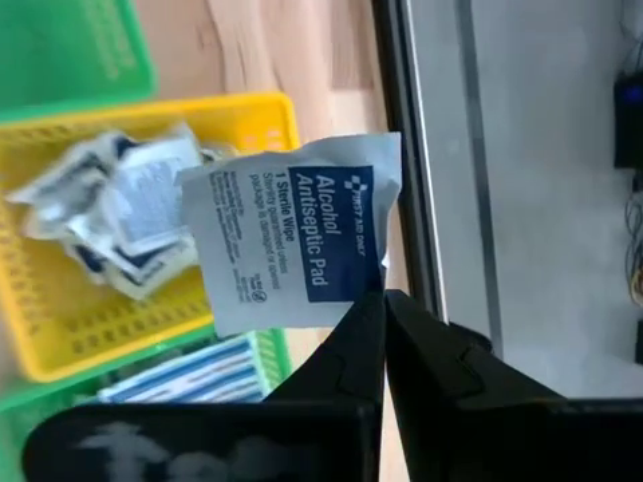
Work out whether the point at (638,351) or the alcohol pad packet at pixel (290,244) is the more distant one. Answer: point at (638,351)
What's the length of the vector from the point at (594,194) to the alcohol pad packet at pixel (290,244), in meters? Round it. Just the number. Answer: 2.61
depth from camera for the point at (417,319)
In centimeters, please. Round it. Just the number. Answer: 9
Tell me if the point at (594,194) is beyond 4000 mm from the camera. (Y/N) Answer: N
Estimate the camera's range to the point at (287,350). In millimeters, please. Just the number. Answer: 318
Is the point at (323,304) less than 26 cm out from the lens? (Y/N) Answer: Y
